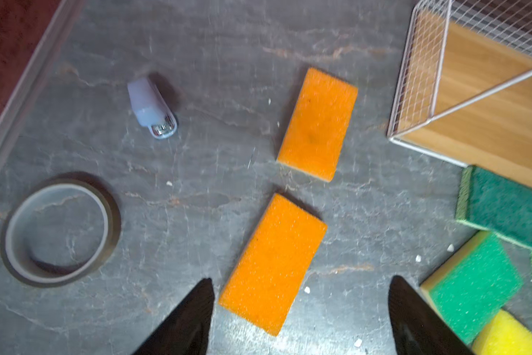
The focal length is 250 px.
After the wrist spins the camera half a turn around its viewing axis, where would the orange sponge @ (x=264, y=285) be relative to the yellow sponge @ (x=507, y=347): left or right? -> Right.
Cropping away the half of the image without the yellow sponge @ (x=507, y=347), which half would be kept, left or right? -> Right.
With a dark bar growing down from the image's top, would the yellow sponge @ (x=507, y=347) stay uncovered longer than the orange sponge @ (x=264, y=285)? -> Yes.
